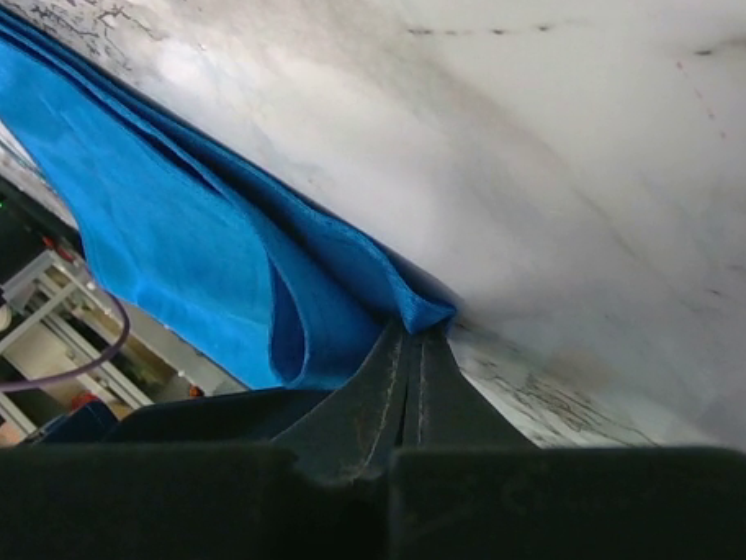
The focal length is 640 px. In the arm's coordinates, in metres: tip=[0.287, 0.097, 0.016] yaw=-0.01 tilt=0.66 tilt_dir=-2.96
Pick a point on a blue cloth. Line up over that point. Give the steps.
Blue cloth: at (152, 246)
Spot straight below the gripper: (424, 325)
Offset right in the picture ≈ -0.154 m
Offset up in the picture ≈ -0.101 m, ignoring height (the point only appears above the landing spot because of the viewpoint)
Picture right, in the arm's axes = (cos(yaw), sin(yaw)) = (cos(-0.01), sin(-0.01)) = (1.000, -0.010)
Picture up, in the arm's axes = (-sin(yaw), cos(yaw)) = (0.010, 1.000)
Move = offset right × picture right + offset up × picture up = -0.154 × (1.000, -0.010) + (-0.101) × (0.010, 1.000) = (-0.155, -0.099) m
Target = tip + move = (0.287, 0.097) + (-0.155, -0.099) = (0.132, -0.002) m
Distance to move = √((-0.155)² + (-0.099)²) = 0.184 m
Lined up to begin with (within 0.02 m)? 0.184 ≥ 0.02, so no
